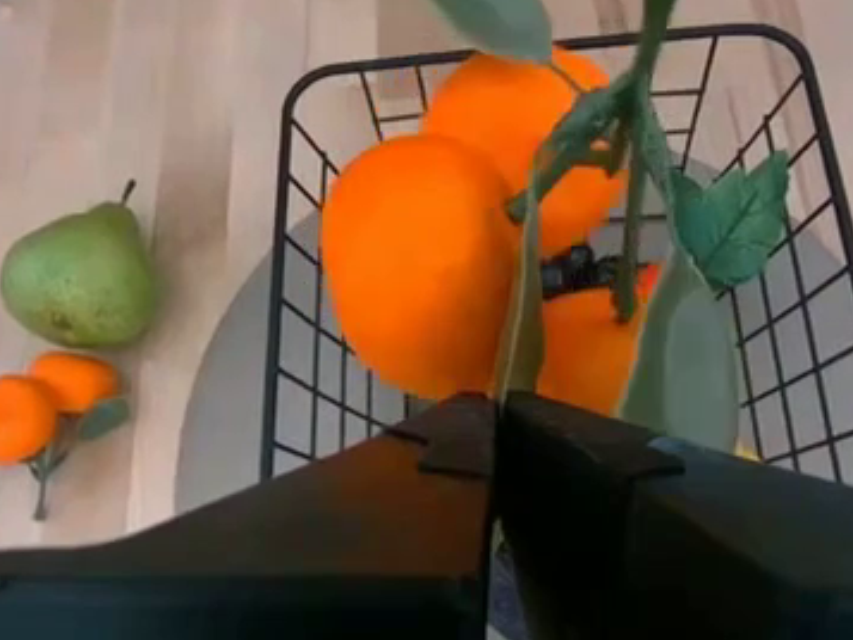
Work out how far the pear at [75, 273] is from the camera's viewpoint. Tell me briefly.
Looks like 39.2 centimeters.

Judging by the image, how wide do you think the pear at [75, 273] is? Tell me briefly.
Around 7.9 centimeters across.

